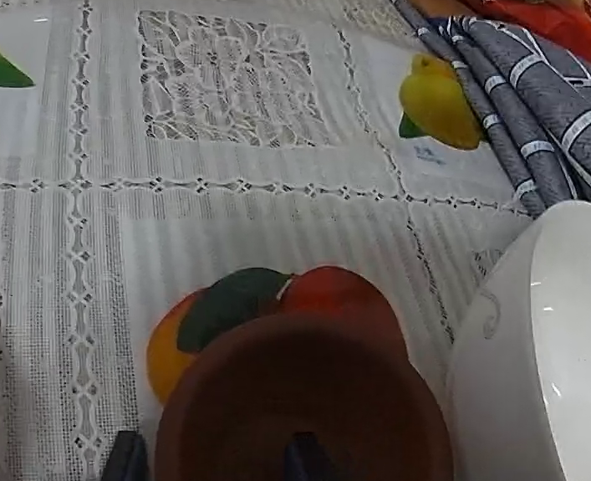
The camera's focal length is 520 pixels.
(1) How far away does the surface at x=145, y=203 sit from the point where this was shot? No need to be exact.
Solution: Roughly 6 inches
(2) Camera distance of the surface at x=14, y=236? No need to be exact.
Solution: Roughly 5 inches
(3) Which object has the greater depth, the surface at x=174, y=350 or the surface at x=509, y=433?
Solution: The surface at x=174, y=350
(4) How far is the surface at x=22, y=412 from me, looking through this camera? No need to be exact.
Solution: Roughly 4 inches
